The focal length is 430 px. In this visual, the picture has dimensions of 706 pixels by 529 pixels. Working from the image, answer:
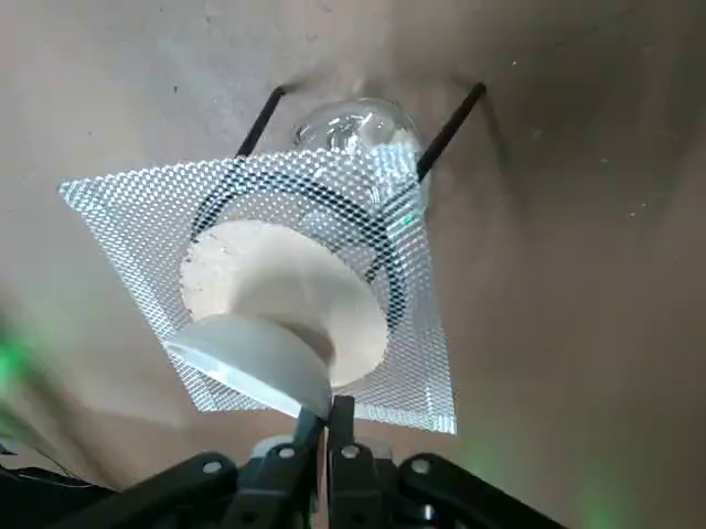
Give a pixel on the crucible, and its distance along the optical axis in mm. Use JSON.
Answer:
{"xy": [282, 298], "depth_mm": 152}

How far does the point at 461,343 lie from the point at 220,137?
0.225 meters

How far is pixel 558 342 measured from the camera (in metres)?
0.299

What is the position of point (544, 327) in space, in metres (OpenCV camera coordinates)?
(0.132, 0.043, 0.295)

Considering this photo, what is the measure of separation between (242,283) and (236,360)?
35 mm

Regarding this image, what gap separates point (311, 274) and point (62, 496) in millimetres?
938

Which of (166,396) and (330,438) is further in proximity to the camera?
(166,396)

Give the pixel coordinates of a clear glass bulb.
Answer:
[353, 127]

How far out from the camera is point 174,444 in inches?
23.24

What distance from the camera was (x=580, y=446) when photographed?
0.363m

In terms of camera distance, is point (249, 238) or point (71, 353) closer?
point (249, 238)

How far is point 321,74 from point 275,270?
0.133 metres

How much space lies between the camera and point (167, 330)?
18.6 centimetres

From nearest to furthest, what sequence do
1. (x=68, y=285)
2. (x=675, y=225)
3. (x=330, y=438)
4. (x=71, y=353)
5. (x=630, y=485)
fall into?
(x=330, y=438) < (x=675, y=225) < (x=630, y=485) < (x=68, y=285) < (x=71, y=353)

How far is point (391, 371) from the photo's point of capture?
0.166m

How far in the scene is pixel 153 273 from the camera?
0.168 metres

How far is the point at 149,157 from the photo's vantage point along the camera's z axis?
0.295 meters

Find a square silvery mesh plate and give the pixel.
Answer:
[134, 204]

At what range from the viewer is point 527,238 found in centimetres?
25.7

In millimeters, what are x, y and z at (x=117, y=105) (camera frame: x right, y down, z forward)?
(-155, -105, 277)
